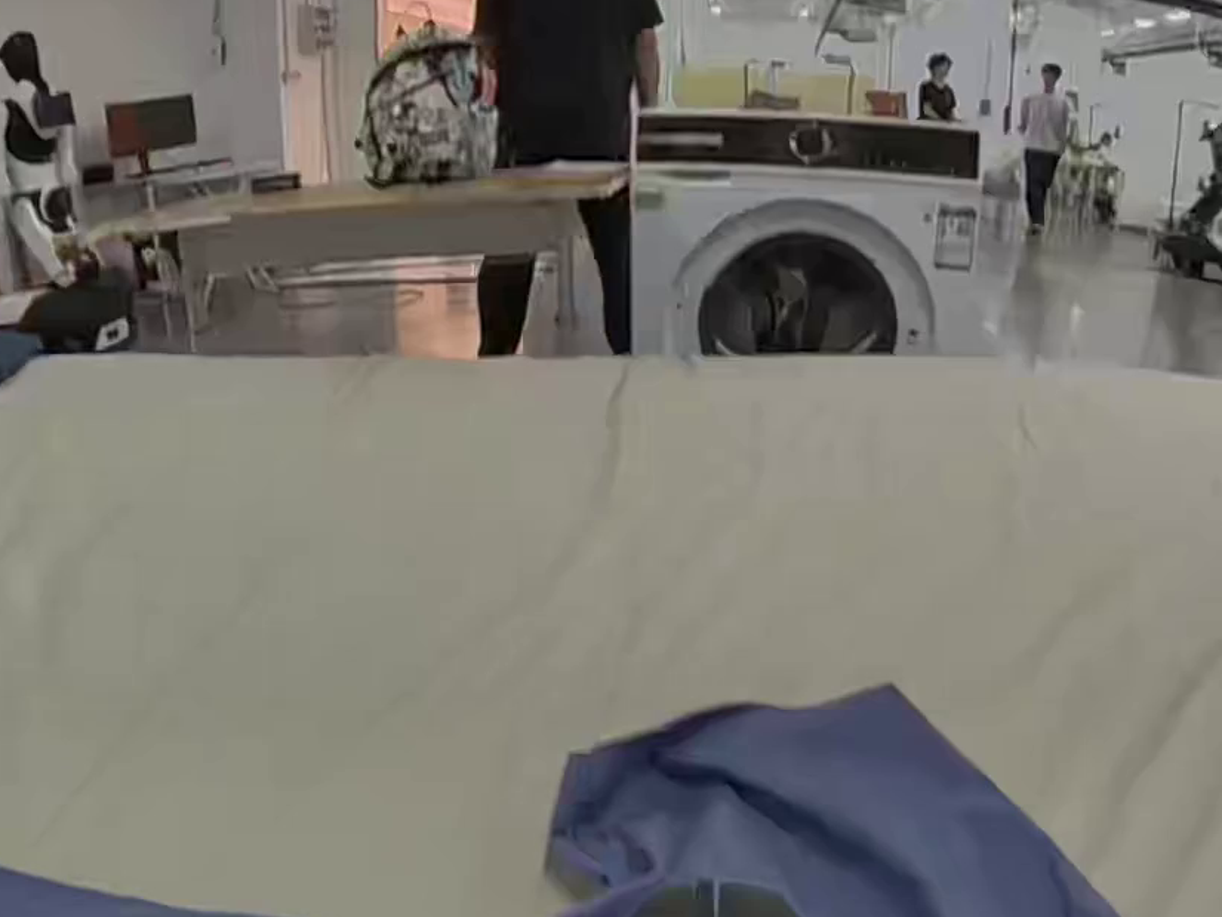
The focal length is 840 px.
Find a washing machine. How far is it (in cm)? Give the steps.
Location: (785, 231)
Edge pixels: (633, 231), (987, 231)
Apparent size = 987 − 633 = 354 px
Physical size ≈ 59.9 cm
Distance = focal length × physical size ÷ apparent size = 840 × 59.9 ÷ 354 = 142.1 cm
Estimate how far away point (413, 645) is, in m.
0.416
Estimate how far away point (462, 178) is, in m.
1.304
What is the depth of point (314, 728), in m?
0.356
